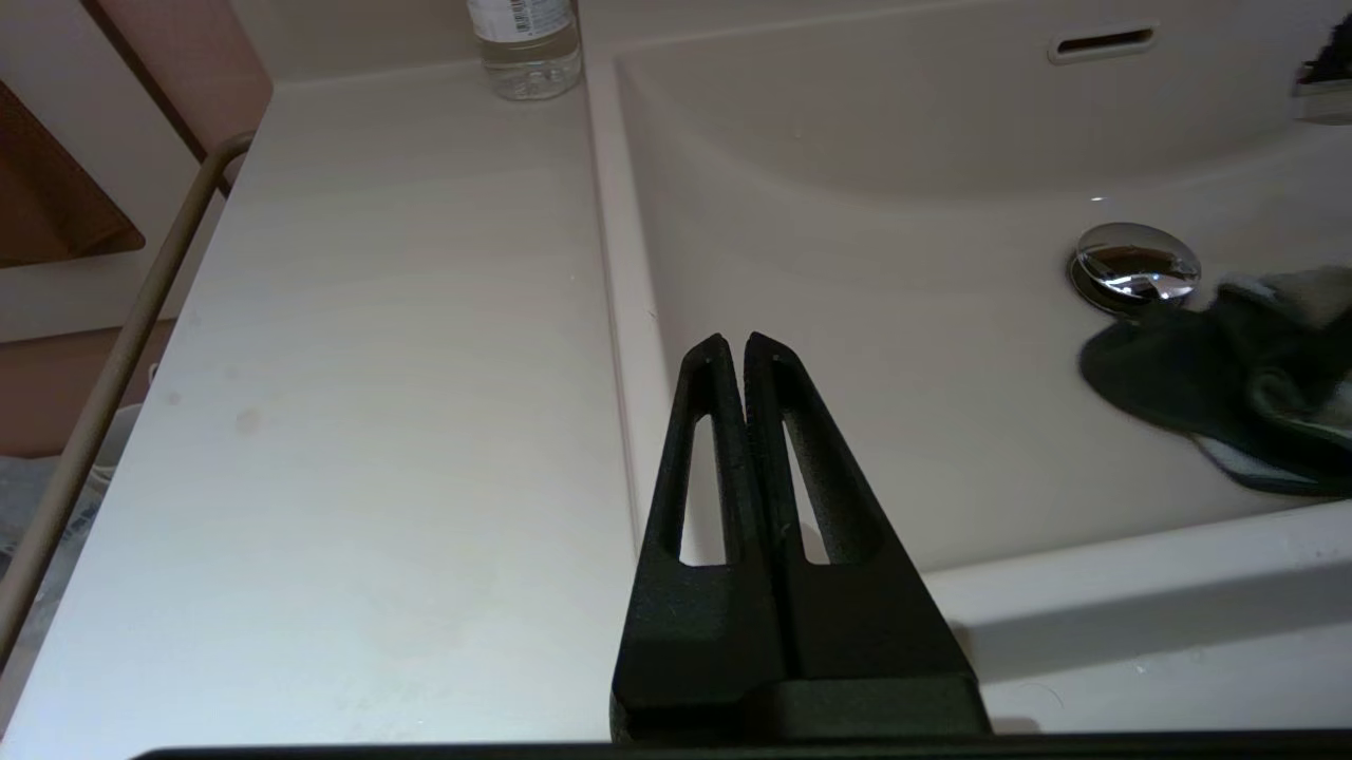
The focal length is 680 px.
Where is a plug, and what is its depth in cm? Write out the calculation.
Position in the image: (1137, 264)
Edge pixels: (1069, 281), (1191, 250)
Size in pixels = √((1191 − 1069)² + (281 − 250)²) = 126 px
True size ≈ 7.4 cm
Depth = focal length × true size / size in pixels = 680 × 7.4 / 126 = 39.9 cm
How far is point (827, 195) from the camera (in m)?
0.436
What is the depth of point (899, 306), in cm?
40.1
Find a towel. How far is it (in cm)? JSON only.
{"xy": [1226, 380], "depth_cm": 34.0}
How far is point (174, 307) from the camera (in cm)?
41.8
